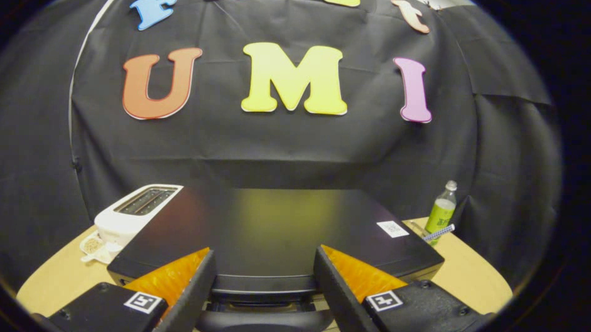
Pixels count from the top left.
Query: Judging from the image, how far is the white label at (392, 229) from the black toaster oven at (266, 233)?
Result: Straight line: 0.149 m.
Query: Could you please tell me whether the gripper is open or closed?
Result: The gripper is open, with its two fingers held apart.
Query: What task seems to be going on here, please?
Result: The gripper seems to be approaching the large black box-shaped object on the table, perhaps to handle it.
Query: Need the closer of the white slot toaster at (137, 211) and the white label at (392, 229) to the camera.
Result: The white label is closer to the camera.
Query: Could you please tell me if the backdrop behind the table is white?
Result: No, it is black.
